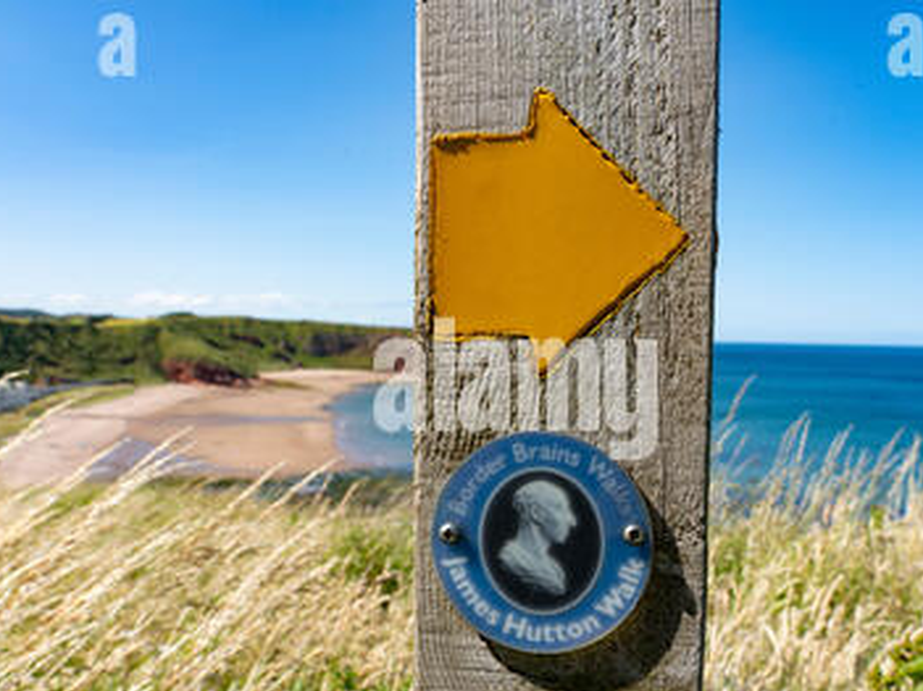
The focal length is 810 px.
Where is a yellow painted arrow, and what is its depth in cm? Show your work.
Pixel: (540, 229)
Endpoints: (432, 216), (682, 248)
Apparent size = sqrt((682 - 432)**2 + (248 - 216)**2) = 252 px
True size ~ 8.6 cm
Depth = focal length * true size / apparent size = 810 * 8.6 / 252 = 27.6 cm
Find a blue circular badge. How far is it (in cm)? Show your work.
Pixel: (543, 542)
Endpoints: (469, 461), (616, 626)
Apparent size = sqrt((616 - 469)**2 + (626 - 461)**2) = 221 px
True size ~ 7.6 cm
Depth = focal length * true size / apparent size = 810 * 7.6 / 221 = 27.9 cm
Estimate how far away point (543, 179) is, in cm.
27.5
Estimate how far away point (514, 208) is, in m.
0.274
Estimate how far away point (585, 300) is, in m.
0.275
